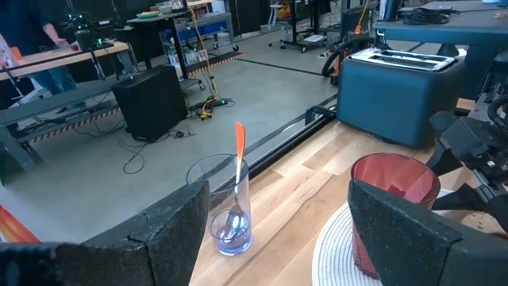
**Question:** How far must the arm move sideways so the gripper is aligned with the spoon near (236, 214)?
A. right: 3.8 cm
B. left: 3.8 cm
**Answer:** B

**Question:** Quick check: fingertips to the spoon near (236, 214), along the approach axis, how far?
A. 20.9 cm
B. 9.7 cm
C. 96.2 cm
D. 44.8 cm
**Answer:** A

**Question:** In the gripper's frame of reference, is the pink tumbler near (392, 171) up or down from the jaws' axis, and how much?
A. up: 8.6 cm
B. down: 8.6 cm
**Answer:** B

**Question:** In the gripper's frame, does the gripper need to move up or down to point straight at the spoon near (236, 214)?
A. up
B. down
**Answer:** B

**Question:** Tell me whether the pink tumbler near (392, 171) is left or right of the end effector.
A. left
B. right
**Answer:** B

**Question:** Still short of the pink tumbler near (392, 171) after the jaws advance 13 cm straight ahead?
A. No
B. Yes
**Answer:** B

